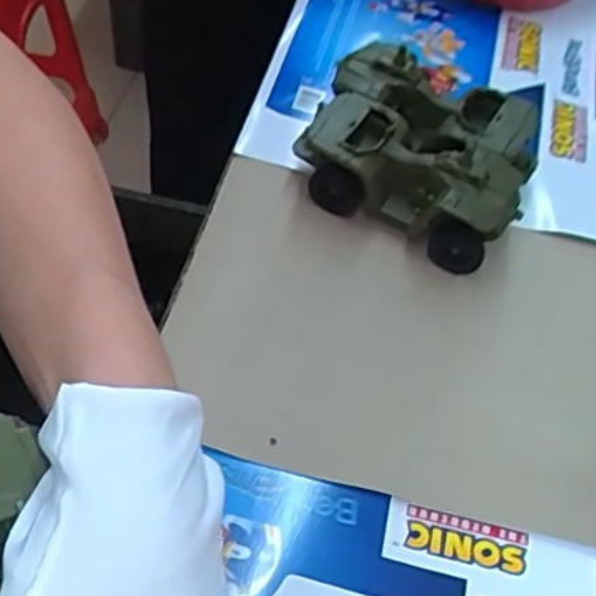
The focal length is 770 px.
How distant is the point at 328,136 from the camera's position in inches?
24.71

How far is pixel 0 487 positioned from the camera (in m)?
0.208

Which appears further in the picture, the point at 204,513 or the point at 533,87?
the point at 533,87

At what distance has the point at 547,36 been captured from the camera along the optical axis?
0.849 meters

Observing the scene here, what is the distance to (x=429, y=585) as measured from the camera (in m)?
0.485

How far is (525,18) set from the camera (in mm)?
867

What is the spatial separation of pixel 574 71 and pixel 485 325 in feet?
1.185

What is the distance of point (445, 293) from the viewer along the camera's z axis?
64.0 centimetres

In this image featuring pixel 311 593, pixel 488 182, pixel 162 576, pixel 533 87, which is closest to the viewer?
pixel 162 576

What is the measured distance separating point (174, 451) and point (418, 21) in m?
0.736

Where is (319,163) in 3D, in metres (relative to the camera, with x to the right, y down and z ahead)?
(0.018, -0.111, 0.643)

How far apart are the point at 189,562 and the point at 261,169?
52.4 cm

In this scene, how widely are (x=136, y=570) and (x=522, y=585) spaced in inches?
14.59

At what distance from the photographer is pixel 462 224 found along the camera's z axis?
1.973ft

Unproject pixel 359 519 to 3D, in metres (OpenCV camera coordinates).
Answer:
(0.040, 0.146, 0.505)

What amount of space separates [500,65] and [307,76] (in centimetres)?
20.2

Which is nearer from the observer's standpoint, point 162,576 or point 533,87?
point 162,576

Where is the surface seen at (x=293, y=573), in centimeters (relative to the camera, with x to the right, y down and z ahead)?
(-0.3, 17.3, 48.0)

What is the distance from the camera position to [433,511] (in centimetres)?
51.2

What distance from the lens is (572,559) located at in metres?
0.501

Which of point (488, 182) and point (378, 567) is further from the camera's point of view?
point (488, 182)

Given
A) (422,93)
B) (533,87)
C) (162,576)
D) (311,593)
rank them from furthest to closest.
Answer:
(533,87) > (422,93) > (311,593) > (162,576)
